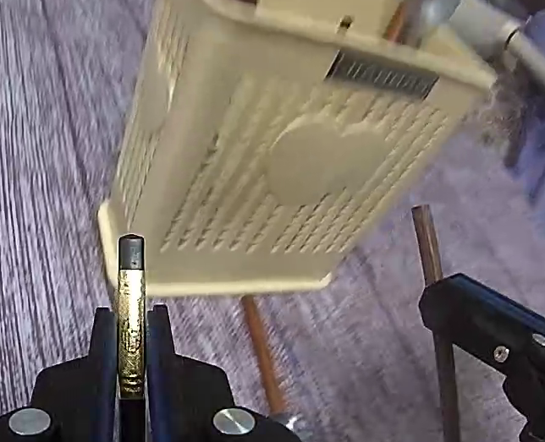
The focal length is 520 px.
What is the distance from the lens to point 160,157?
191 mm

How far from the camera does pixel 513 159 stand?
0.81 m

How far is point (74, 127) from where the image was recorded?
0.31 metres

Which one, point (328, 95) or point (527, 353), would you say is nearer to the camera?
point (527, 353)

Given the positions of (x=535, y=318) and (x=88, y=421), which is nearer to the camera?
(x=88, y=421)

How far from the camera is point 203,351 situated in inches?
9.54

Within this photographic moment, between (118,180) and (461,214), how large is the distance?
316 millimetres

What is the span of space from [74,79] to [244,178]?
0.656 ft

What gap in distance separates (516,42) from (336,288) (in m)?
0.62

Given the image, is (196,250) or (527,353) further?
(196,250)

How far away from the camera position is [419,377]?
11.51 inches

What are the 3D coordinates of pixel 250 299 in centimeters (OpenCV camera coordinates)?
(-1.1, 4.2, 27.5)

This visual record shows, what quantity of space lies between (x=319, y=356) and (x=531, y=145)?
672 millimetres

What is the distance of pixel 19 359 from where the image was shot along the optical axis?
19.6 centimetres

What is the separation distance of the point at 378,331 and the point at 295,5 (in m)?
0.19

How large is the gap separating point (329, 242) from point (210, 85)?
0.13 meters

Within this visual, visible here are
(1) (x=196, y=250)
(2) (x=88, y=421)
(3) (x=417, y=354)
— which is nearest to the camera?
(2) (x=88, y=421)

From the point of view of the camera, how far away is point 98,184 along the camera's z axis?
28.3 cm

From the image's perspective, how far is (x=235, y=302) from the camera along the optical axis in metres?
0.27

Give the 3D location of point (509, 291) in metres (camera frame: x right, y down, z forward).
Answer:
(0.200, 0.058, 0.398)

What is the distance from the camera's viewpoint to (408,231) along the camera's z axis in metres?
0.39

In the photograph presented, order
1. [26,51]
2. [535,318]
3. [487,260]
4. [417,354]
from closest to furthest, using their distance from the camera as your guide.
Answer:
[535,318] < [417,354] < [26,51] < [487,260]

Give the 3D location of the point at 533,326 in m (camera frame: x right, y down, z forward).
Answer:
(0.087, 0.034, 0.152)
